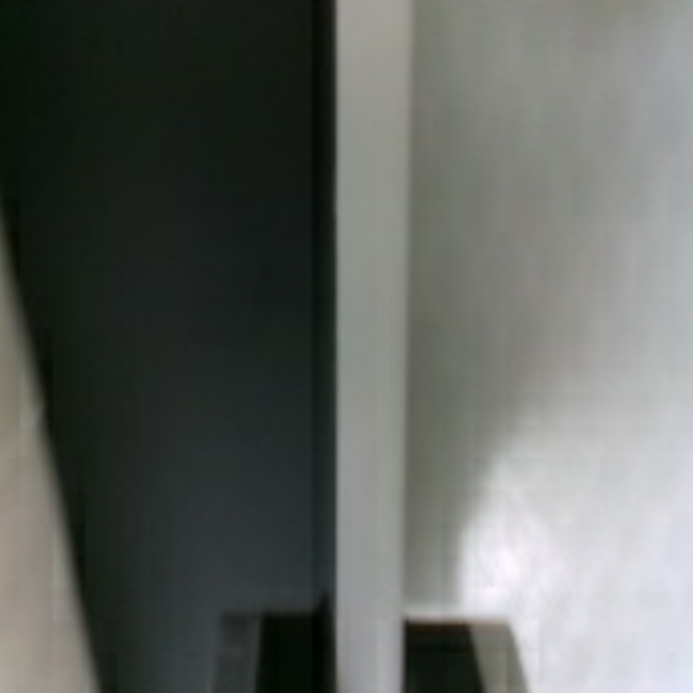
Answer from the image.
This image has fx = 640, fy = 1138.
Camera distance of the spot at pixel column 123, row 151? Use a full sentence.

In this image, the depth of the spot at pixel column 123, row 151 is roughly 11.1 centimetres.

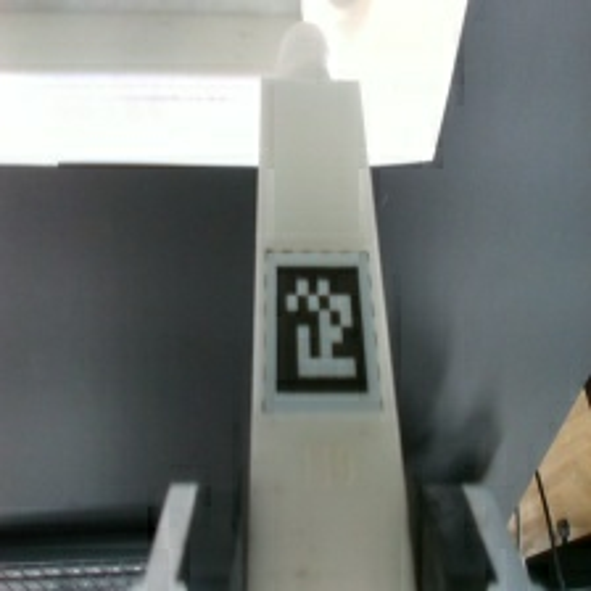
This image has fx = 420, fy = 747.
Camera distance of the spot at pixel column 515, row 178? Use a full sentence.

In this image, the depth of the spot at pixel column 515, row 178 is roughly 23.8 centimetres.

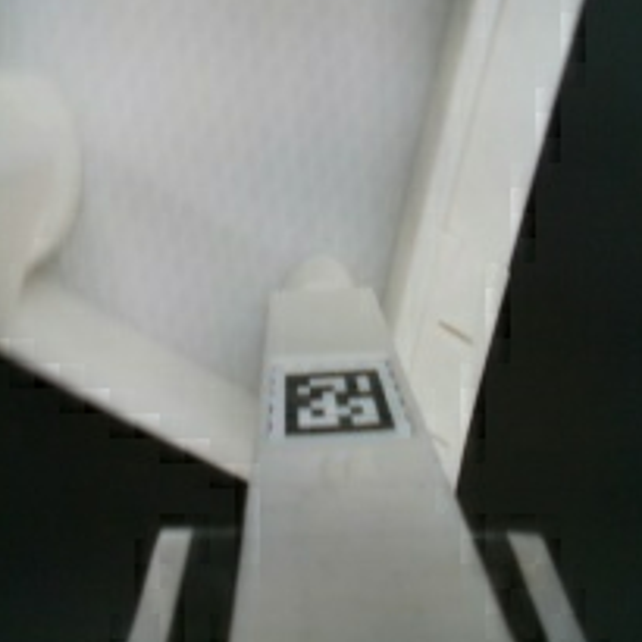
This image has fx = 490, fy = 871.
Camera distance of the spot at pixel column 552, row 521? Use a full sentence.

In this image, the depth of the spot at pixel column 552, row 521 is roughly 19.3 centimetres.

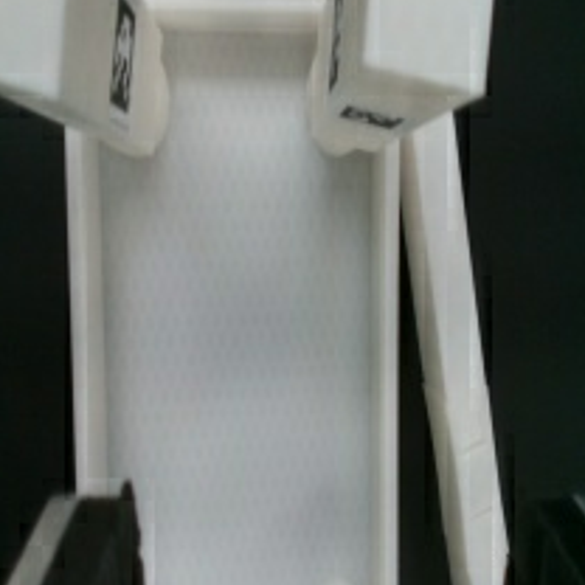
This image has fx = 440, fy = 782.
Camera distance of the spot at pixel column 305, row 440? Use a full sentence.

In this image, the depth of the spot at pixel column 305, row 440 is roughly 24.0 centimetres.

